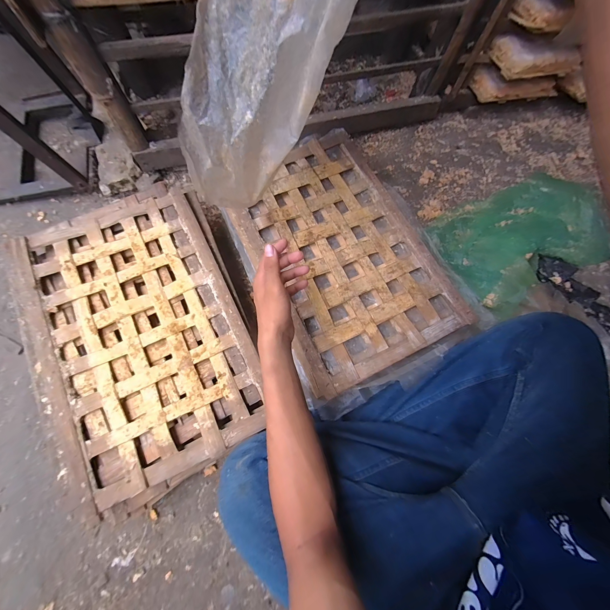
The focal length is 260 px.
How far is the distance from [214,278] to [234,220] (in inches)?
6.01

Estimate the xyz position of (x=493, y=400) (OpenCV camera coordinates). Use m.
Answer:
(0.303, 0.153, 0.419)

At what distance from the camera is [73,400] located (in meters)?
0.45

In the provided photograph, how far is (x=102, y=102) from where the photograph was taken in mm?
518

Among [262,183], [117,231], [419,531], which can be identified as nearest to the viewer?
[419,531]

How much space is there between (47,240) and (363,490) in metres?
0.75

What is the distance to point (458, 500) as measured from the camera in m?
0.35

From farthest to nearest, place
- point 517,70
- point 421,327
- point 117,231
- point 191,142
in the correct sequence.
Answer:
1. point 517,70
2. point 117,231
3. point 421,327
4. point 191,142

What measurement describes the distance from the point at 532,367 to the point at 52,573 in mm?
884

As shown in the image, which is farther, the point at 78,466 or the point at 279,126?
the point at 78,466

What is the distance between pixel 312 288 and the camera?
52.3 centimetres

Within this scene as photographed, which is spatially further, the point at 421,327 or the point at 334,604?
the point at 421,327

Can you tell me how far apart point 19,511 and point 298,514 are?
58.7cm

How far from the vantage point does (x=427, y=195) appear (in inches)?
28.37

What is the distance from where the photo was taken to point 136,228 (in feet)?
1.82

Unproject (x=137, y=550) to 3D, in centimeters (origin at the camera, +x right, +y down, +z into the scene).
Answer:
(-30.6, 44.9, 47.7)

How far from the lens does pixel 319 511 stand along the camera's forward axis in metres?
0.29

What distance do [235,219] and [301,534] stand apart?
0.55m

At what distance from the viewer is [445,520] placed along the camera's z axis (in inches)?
13.62

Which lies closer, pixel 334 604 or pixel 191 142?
pixel 334 604

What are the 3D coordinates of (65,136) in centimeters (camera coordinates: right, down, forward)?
(-68.7, -48.4, 74.9)

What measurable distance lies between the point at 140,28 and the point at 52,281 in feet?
2.77

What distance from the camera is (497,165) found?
2.534ft
